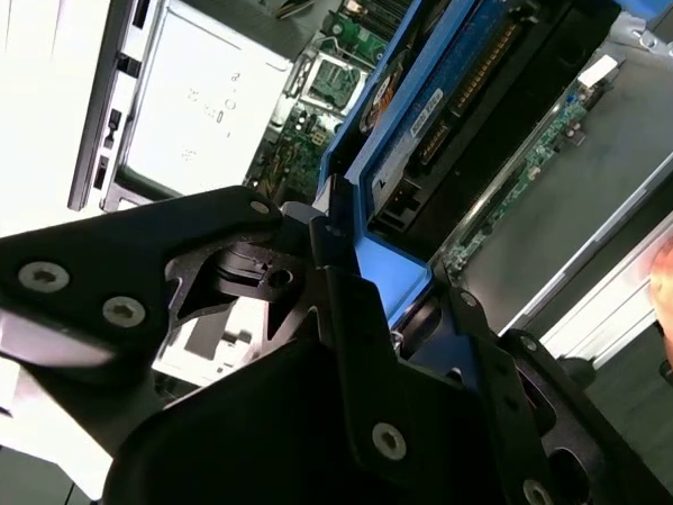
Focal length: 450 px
Q: Which lies at a shorter distance from the camera: the surface at (649, 173) or the surface at (588, 194)?
A: surface at (649, 173)
Q: I need to know: is the surface at (19, 132) over 5in from the camera?
A: Yes
Q: Of the surface at (567, 436) and the surface at (244, 449), which one is farther from the camera?
A: surface at (567, 436)
Q: distance camera the surface at (290, 406)
Report lengths in inches. Leave out the unit.
A: 2.8
Q: From this vantage point, how far off is the surface at (563, 75) (inches)? Leave out the unit.
A: 4.4
